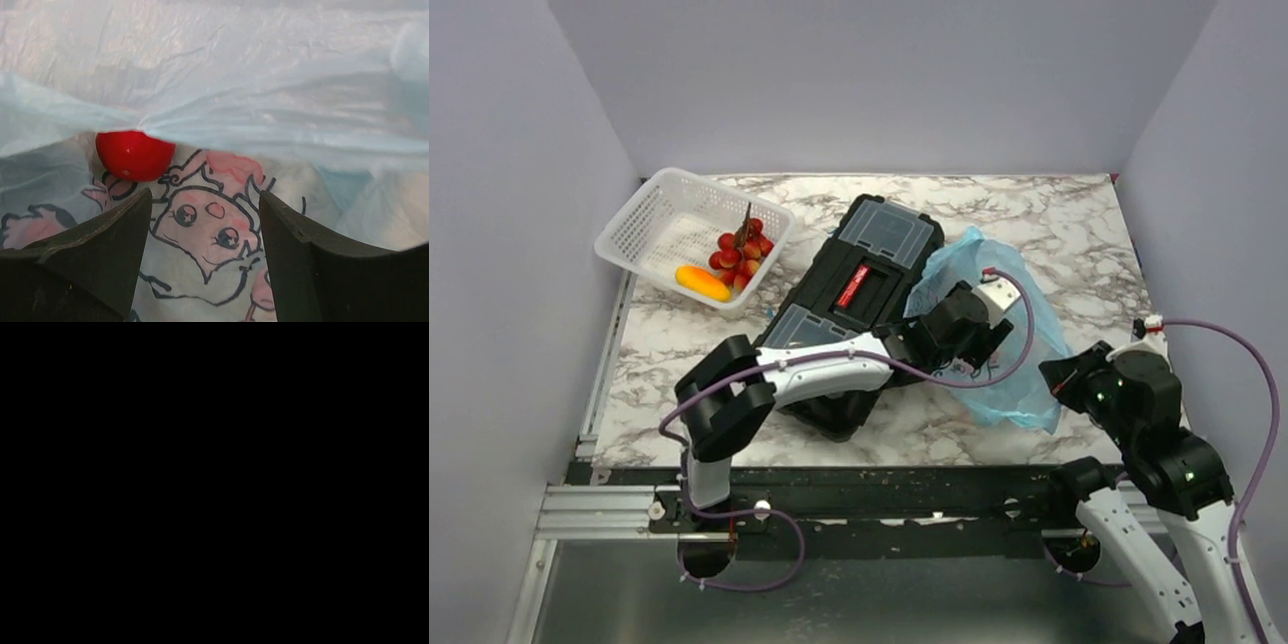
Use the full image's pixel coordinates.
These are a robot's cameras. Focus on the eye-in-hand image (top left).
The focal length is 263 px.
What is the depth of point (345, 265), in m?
0.051
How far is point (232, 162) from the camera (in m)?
0.283
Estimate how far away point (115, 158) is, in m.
0.235
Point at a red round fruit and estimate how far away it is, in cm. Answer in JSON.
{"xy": [132, 155], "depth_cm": 23.5}
